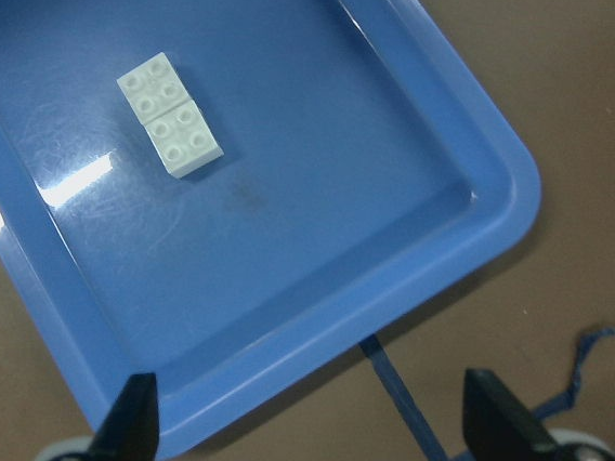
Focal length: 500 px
> tcp to the block located at [180, 135] along the approach axis, how far
a: 13.1 cm
b: 7.6 cm
a: 13.1 cm
> Test item: indicate whether the block located at [180, 135] is located left or right of the gripper.
a: right
b: left
b: left
> Determine, in the wrist camera frame, whether the TCP must shift up or down to point straight at the block located at [180, 135].
a: down
b: up
b: up
